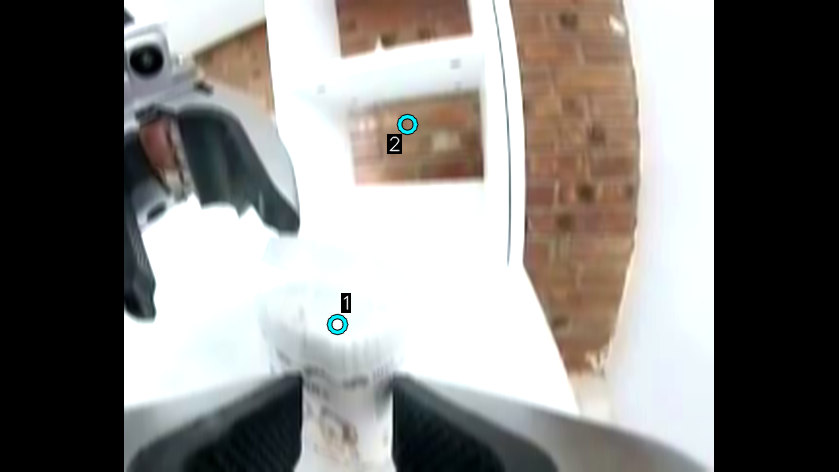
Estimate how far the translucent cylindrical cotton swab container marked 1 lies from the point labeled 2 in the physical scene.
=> I get 59.6 cm.
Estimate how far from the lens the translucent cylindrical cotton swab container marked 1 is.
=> The translucent cylindrical cotton swab container marked 1 sits about 10.0 cm away.
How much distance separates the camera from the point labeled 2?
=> Roughly 62.8 cm from the viewpoint.
